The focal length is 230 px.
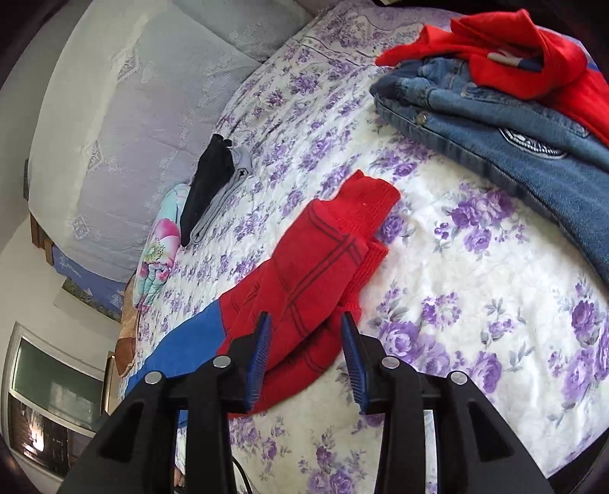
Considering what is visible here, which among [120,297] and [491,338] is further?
[120,297]

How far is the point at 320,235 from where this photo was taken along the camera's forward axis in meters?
0.14

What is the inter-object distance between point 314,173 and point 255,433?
28.3 cm

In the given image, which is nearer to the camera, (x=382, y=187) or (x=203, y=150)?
(x=382, y=187)

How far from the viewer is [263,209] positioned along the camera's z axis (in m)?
0.34

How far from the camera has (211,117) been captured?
67.1 cm

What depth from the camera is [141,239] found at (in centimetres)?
102.8

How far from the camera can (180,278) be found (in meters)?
0.56

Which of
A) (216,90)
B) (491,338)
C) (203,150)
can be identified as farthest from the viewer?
(203,150)

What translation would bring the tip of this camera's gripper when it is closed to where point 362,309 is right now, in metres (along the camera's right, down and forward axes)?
(0.033, -0.006, 0.009)

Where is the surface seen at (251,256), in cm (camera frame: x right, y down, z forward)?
(-7.1, -0.4, 29.8)

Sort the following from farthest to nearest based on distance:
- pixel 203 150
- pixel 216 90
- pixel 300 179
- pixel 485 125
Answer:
1. pixel 203 150
2. pixel 216 90
3. pixel 300 179
4. pixel 485 125

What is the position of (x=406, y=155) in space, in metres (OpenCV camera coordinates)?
(0.083, -0.086, 0.168)

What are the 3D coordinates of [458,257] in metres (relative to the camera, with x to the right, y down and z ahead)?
(0.080, -0.001, 0.105)

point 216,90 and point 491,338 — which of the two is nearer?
point 491,338

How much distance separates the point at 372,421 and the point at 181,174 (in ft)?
3.41

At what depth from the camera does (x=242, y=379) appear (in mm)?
71

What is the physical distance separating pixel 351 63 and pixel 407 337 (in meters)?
0.57

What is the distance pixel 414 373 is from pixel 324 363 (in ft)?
0.26

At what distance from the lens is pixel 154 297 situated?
2.501 feet

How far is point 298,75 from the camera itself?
47.3 centimetres

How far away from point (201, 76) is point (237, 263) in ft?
2.30

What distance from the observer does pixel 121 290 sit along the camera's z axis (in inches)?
50.24

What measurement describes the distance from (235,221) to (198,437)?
38.9 cm

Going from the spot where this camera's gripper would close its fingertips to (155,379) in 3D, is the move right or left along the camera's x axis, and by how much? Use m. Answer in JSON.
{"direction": "left", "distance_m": 0.055}

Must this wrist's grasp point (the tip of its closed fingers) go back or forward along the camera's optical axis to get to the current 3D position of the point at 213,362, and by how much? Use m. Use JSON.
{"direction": "back", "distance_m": 0.055}

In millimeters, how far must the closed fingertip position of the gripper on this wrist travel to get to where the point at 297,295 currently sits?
21
